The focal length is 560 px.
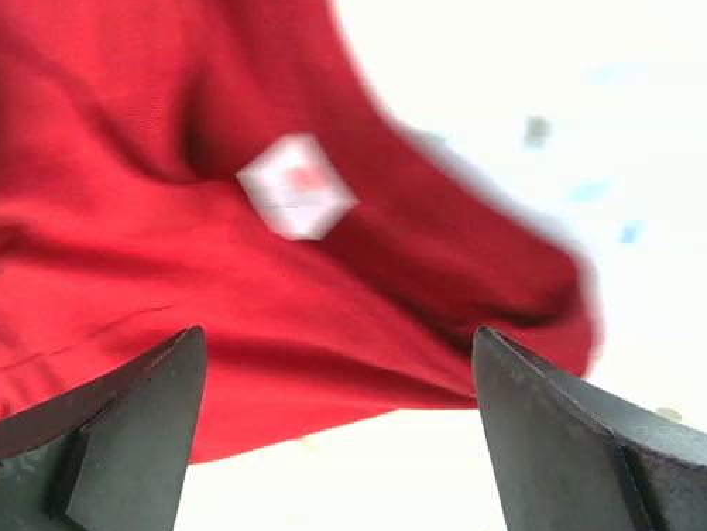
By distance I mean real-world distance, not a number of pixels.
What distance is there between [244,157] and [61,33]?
75 mm

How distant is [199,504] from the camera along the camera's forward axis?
0.326 metres

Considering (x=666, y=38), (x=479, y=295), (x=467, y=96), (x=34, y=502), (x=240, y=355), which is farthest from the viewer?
(x=240, y=355)

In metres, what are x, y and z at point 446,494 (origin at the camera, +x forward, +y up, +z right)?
(0.249, -0.104, 0.042)

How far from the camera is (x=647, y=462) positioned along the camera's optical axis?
0.212 ft

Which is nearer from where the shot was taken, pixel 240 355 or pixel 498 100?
pixel 498 100

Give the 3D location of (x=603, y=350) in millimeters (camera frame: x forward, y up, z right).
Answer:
(184, -28, 83)

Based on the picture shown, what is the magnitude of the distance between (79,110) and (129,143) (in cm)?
2.1

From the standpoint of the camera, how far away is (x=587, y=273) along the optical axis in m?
0.171

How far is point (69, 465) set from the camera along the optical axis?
0.075m

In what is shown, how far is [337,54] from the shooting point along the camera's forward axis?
15.8 cm

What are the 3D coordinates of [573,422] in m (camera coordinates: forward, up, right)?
(0.085, -0.024, 0.034)

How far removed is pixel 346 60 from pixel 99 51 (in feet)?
0.282

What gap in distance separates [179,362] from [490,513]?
0.181 metres

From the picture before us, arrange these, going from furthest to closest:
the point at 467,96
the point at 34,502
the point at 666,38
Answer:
the point at 467,96, the point at 666,38, the point at 34,502

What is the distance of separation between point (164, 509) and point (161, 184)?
0.123 m

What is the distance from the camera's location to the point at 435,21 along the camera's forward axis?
0.484 feet

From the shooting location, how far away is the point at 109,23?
0.175 metres

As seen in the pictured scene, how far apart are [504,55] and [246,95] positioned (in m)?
0.078

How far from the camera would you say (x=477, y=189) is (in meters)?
0.168

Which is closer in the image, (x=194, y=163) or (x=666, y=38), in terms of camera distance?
(x=666, y=38)

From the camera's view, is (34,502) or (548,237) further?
(548,237)

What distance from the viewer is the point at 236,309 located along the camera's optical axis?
0.744ft
